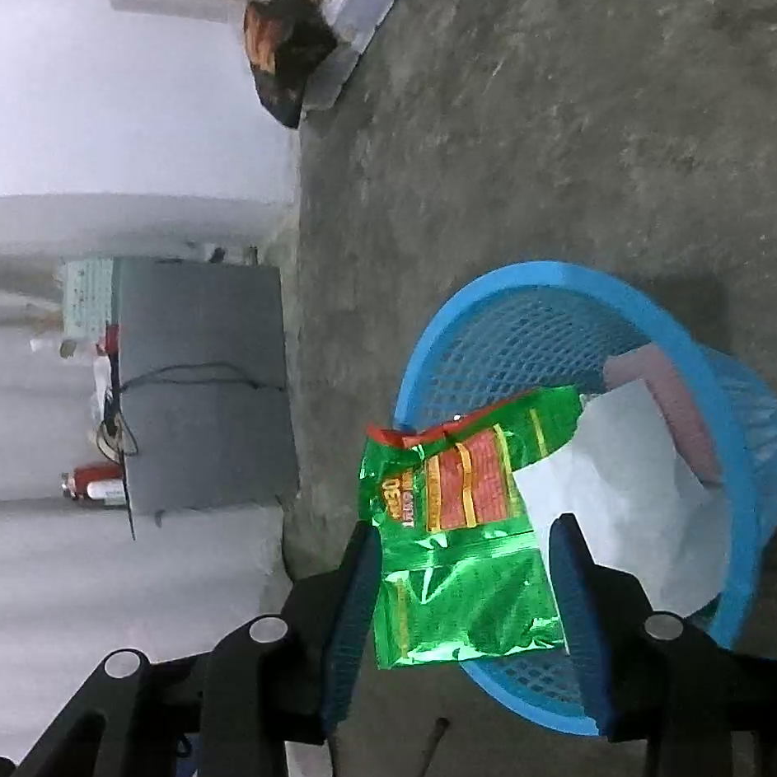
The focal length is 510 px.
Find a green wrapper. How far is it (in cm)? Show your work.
Location: (464, 585)
Endpoints: (465, 418), (491, 656)
Apparent size = √((491 − 465)² + (656 − 418)²) = 239 px
Real size ≈ 14.7 cm
Distance from the camera = focal length × real size / apparent size = 510 × 14.7 / 239 = 31.4 cm
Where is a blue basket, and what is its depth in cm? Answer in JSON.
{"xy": [528, 325], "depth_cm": 29.2}
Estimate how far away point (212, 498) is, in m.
0.964
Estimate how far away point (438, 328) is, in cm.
28.3
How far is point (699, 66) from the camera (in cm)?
32.7
